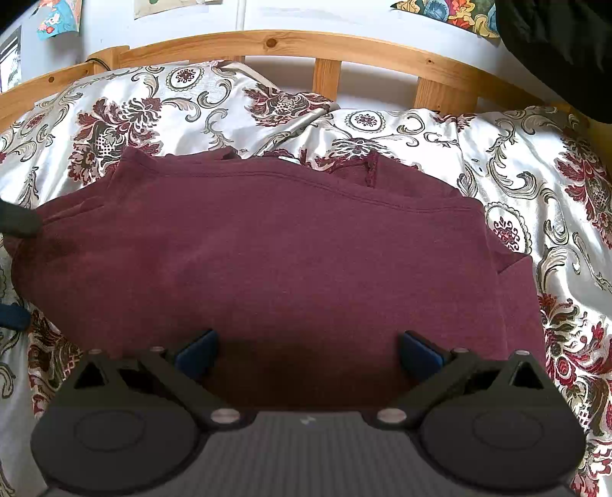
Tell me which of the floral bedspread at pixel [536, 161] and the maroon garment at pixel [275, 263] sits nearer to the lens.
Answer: The maroon garment.
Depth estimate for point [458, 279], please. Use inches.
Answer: Approx. 6.5 inches.
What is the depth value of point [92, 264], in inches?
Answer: Approx. 6.0 inches.
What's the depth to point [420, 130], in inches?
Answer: Approx. 14.8 inches.
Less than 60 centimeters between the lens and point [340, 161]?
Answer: Yep.
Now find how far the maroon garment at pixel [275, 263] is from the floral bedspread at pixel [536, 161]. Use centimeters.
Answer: Approx. 36.1 centimeters.
